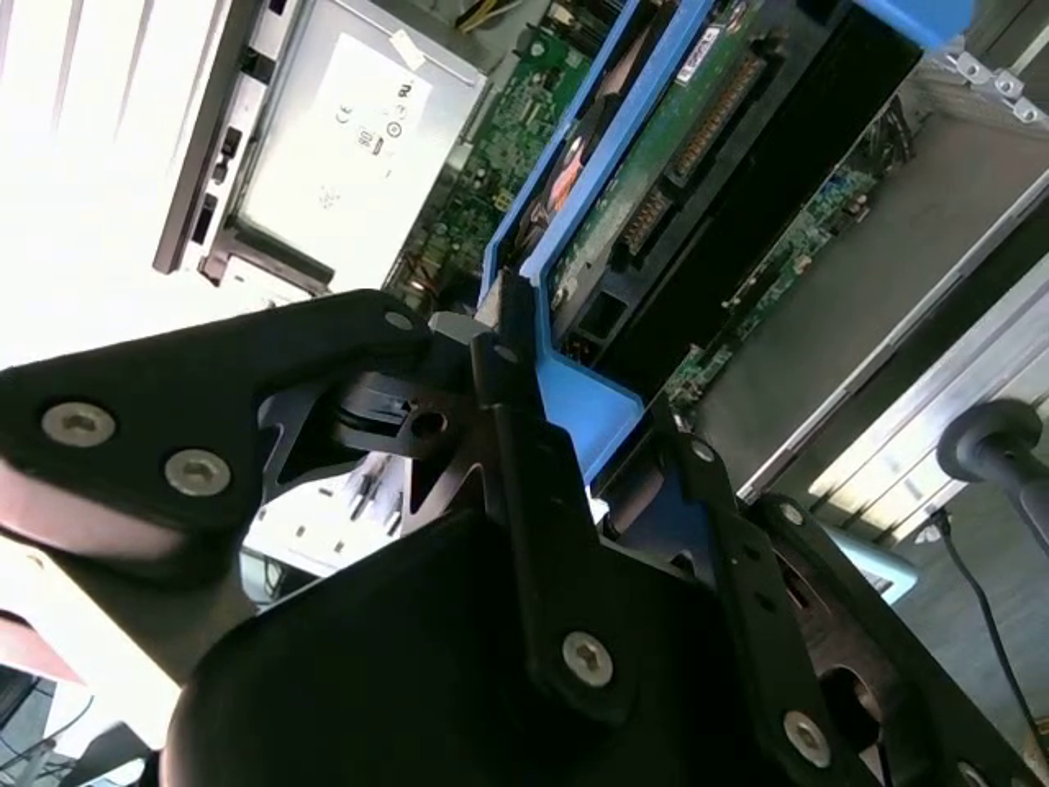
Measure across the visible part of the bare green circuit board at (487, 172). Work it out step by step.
Real size ≈ 16.8 cm
Endpoints: (434, 271), (560, 39)
Size in the image = √((560 - 434)² + (271 - 39)²) = 264 px
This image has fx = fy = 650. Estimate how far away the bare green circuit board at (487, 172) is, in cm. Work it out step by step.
Depth = focal length · real size / size in the image = 650 · 16.8 / 264 = 41.4 cm
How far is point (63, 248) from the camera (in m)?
0.487
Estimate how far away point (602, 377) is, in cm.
12.9
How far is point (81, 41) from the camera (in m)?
0.415
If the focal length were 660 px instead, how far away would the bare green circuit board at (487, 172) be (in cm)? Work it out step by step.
Depth = focal length · real size / size in the image = 660 · 16.8 / 264 = 42.0 cm
